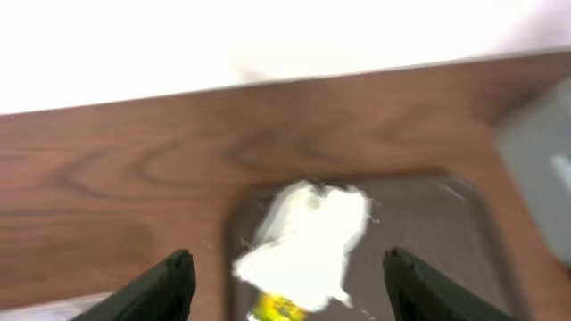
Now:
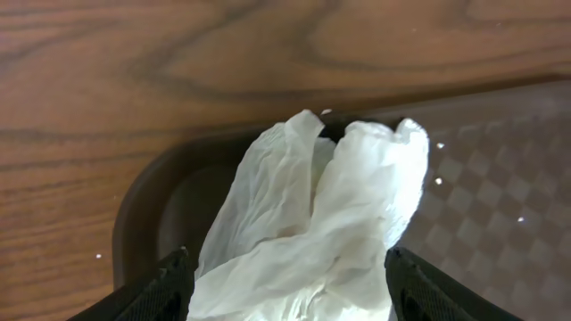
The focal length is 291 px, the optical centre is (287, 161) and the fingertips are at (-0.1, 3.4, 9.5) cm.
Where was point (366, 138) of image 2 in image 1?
[331, 191]
